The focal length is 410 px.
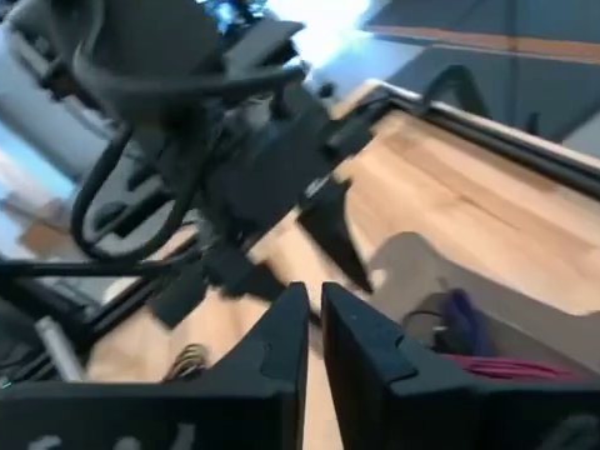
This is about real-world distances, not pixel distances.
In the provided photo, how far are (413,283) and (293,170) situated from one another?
24.8cm

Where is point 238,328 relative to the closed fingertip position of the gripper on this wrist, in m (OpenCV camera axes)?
(-0.091, 0.123, 0.447)

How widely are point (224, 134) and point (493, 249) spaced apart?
309 mm

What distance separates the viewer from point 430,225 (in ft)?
1.589

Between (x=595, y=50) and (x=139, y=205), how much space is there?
206.2cm

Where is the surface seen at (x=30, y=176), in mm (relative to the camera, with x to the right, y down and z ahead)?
(-3773, -673, 5457)

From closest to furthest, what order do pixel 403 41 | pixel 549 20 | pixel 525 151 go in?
pixel 525 151 < pixel 549 20 < pixel 403 41

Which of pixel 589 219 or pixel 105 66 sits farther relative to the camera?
pixel 589 219

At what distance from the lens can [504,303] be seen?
36.8 centimetres

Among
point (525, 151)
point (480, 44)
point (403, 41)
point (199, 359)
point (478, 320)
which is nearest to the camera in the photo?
point (478, 320)

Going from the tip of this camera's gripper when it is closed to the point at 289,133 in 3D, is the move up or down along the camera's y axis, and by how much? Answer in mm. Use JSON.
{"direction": "up", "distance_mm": 67}

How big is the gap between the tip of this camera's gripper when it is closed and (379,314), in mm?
28

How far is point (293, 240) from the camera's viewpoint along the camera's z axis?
627 mm

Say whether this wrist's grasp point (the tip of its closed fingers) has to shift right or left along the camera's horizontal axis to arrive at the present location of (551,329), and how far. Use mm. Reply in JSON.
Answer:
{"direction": "right", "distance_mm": 195}

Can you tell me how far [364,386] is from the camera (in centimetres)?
7.6

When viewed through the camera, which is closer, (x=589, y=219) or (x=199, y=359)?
(x=589, y=219)

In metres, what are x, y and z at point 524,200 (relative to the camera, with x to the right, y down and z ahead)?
(0.232, -0.025, 0.432)

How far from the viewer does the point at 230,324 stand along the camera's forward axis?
57.1cm

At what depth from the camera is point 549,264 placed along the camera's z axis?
37.1 cm

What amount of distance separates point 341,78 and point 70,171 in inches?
174.46

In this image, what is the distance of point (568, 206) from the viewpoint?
0.399 meters

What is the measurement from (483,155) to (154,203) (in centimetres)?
80.3

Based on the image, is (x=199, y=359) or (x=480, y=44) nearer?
(x=199, y=359)

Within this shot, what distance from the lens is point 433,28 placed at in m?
3.043

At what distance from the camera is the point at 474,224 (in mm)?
450

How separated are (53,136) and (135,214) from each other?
18.616ft

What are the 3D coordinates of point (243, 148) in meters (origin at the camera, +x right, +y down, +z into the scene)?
(-0.030, -0.040, 0.213)
